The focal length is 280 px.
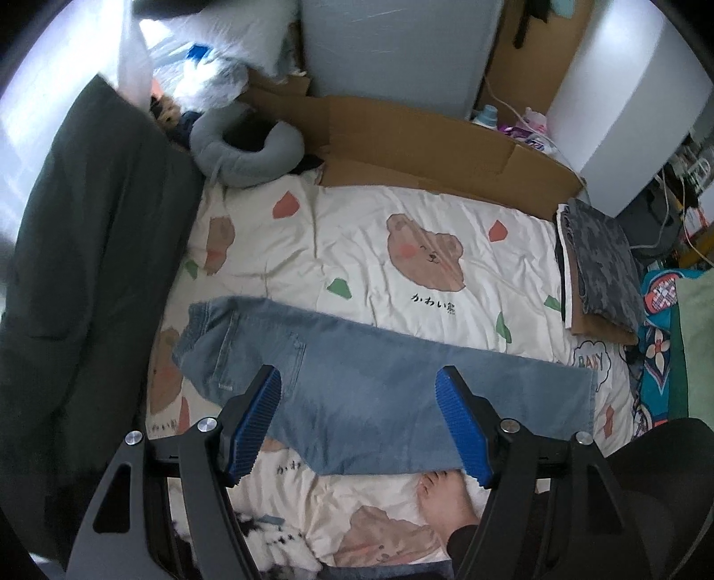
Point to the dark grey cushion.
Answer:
(89, 267)

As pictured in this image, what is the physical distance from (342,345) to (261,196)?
1.336 ft

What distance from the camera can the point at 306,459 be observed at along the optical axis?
1.426 ft

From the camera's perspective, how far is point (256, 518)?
1.232 ft

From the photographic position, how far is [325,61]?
1.711 feet

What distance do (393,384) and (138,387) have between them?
0.57 meters

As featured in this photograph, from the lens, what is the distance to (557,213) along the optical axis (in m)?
0.58

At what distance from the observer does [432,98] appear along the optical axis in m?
0.58

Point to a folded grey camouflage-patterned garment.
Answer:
[603,263]

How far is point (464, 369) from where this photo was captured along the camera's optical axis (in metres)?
0.51

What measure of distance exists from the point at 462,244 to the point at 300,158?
0.47 meters

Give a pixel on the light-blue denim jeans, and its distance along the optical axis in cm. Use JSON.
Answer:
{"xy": [379, 383], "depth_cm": 49.9}

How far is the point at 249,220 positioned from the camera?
1.989ft

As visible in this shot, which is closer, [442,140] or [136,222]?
[136,222]

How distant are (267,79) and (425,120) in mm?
429

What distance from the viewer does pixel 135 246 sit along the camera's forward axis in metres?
0.44

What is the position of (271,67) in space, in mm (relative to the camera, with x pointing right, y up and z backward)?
(-199, 541, -455)

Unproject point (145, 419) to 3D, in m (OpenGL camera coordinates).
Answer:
(-0.478, -0.279, -0.442)
